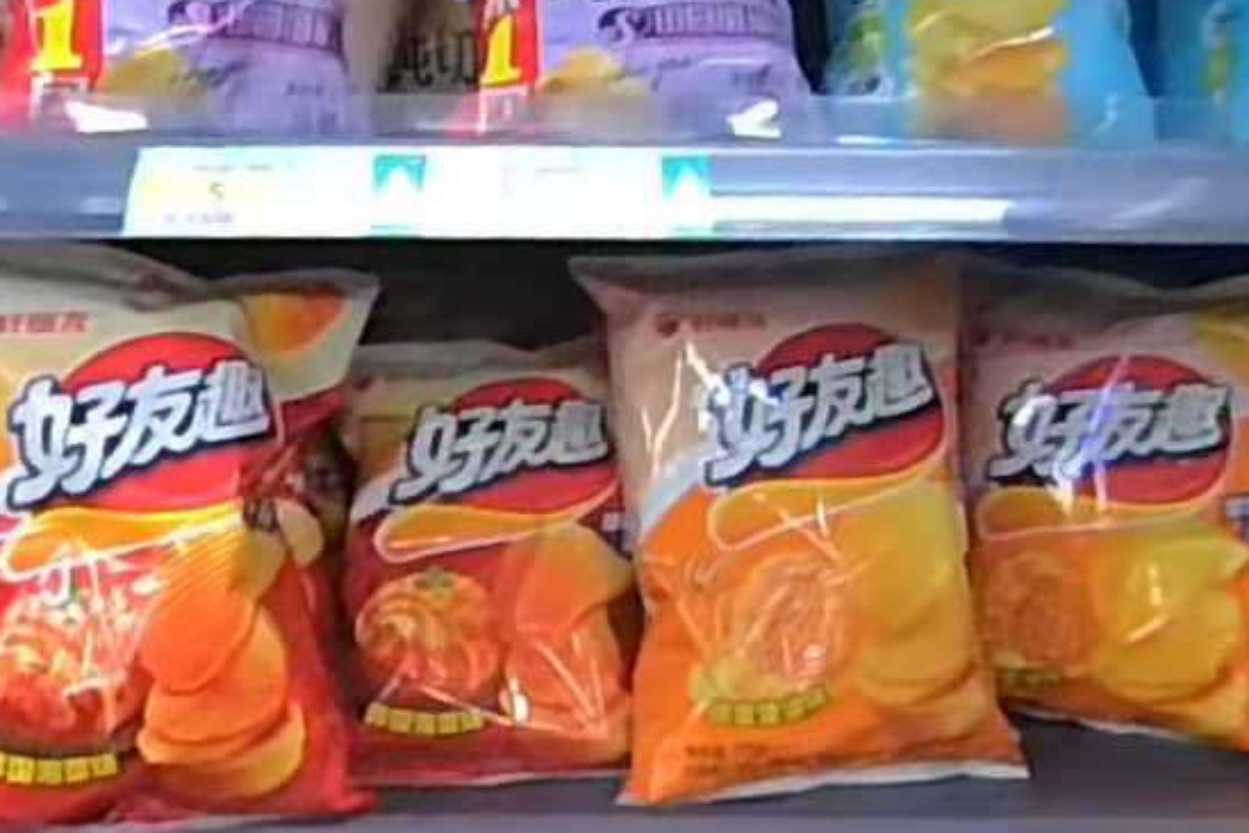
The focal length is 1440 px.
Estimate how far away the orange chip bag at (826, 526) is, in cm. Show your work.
Edge pixels: (753, 255), (805, 791)
True size ~ 22.2 cm
Size in pixels = sqrt((805 - 753)**2 + (791 - 255)**2) = 539 px
Distance from the camera = focal length * true size / size in pixels = 1440 * 22.2 / 539 = 59.3 cm
